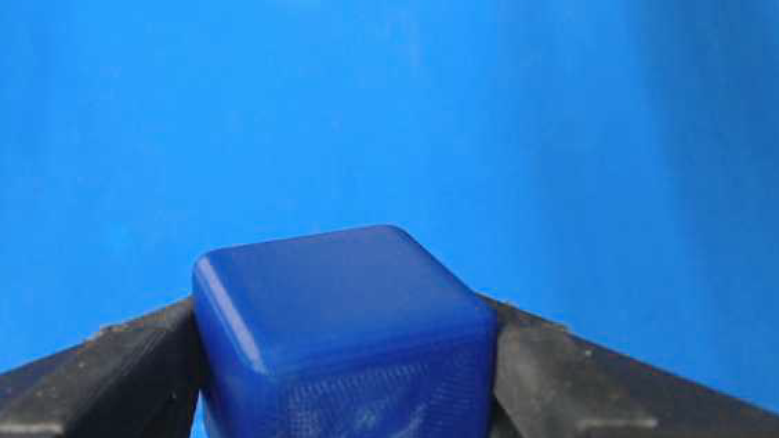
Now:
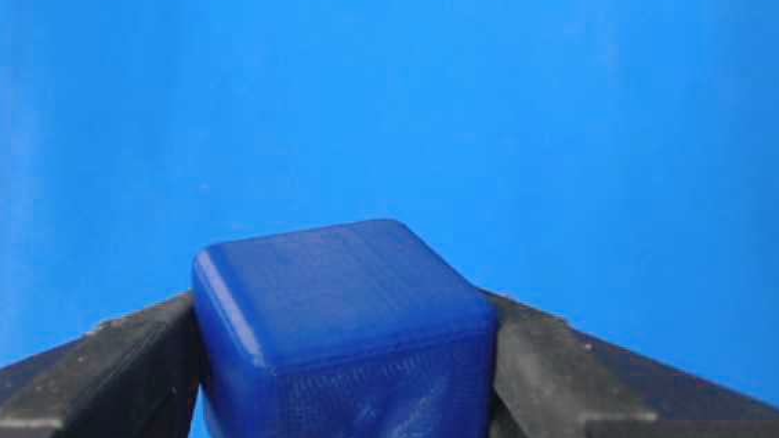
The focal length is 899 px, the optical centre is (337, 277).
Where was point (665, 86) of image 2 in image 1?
[451, 43]
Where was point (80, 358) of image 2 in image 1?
on the gripper
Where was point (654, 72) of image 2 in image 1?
[441, 32]
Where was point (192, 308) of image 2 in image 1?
on the gripper
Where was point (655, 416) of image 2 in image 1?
on the gripper
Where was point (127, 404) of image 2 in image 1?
on the gripper
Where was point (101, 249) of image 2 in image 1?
out of view
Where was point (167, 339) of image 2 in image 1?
on the gripper
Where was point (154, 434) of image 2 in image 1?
on the gripper
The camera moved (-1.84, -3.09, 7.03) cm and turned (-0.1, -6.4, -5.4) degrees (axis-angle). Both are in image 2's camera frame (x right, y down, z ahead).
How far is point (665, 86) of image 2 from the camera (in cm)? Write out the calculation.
In image 1: (451, 43)
Lens distortion: small
Corrected for the turn = (451, 43) rotated by (0.1, 6.4, 5.4) degrees = (577, 53)
Disparity in x = 577 - 665 = -88 px
Pixels from centre = 577 - 337 = 240 px
Depth = (focal length * move right - pixels from centre * move ahead) / disparity = (899 * (-1.84) - 240 * 7.03) / (-88) = (-1654.16 - 1687.2) / (-88) = -3341.36 / (-88) = 38.0 cm
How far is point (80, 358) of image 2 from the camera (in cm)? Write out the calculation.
In image 1: it moves with the camera, so can't triangulate
Depth by eye ≈ 11.5 cm
